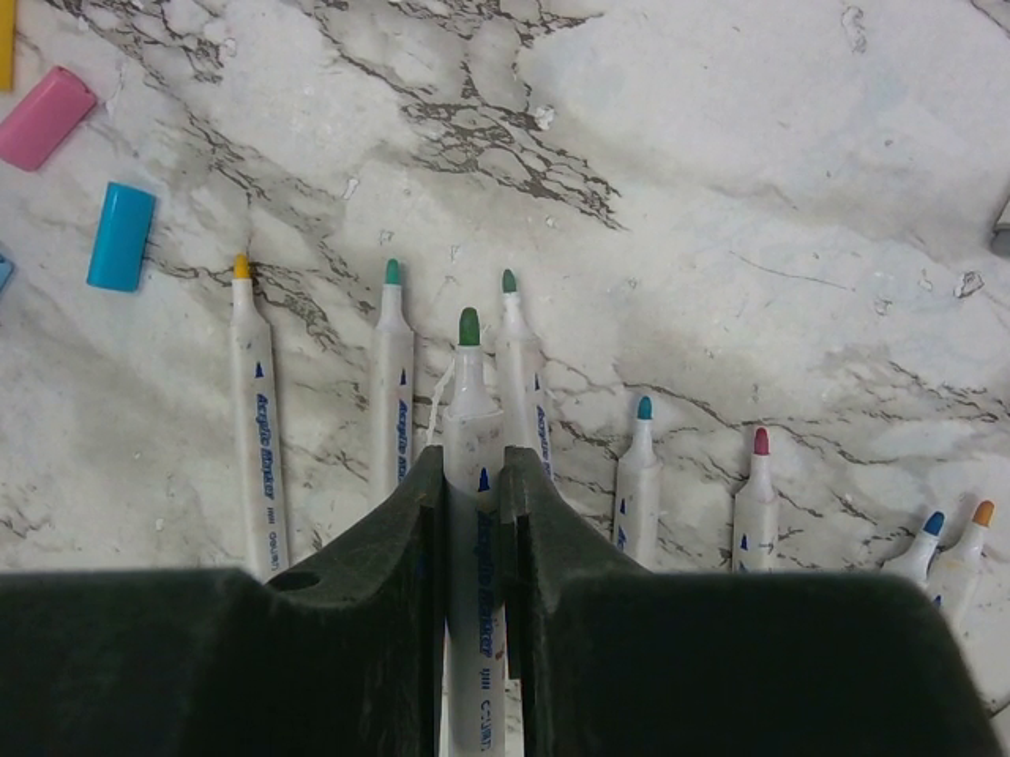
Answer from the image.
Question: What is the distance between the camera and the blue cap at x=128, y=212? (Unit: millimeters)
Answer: 178 millimeters

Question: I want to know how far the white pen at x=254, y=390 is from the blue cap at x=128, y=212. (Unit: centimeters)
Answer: 6.3 centimeters

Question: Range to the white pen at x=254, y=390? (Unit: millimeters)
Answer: 182 millimeters

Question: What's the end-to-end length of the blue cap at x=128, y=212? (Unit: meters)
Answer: 0.030 meters

